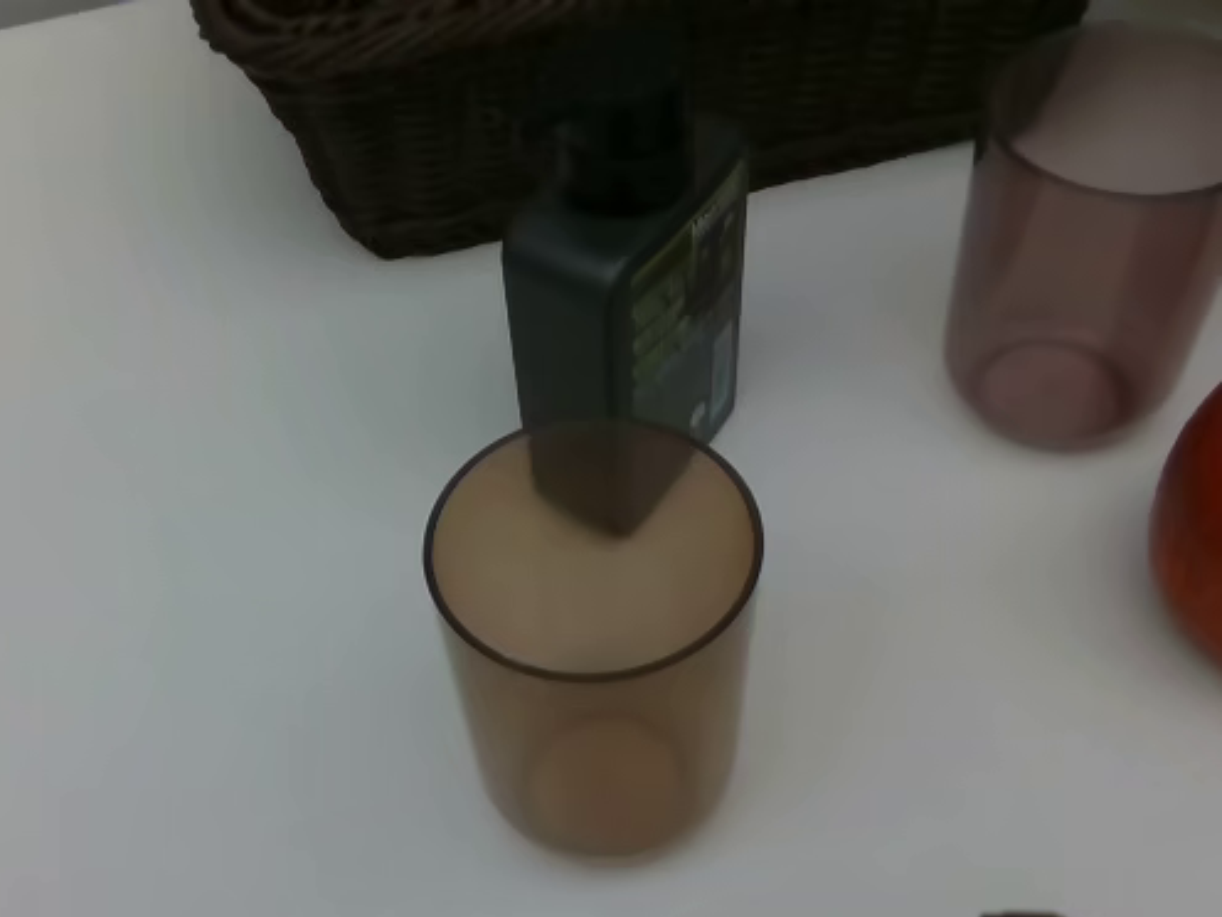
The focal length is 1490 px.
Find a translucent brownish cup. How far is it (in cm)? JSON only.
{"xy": [590, 548], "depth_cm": 36.7}
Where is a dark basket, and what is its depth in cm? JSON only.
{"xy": [402, 97], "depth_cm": 46.0}
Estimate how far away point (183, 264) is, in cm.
53.7
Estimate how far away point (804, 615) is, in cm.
41.4
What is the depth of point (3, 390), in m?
0.51
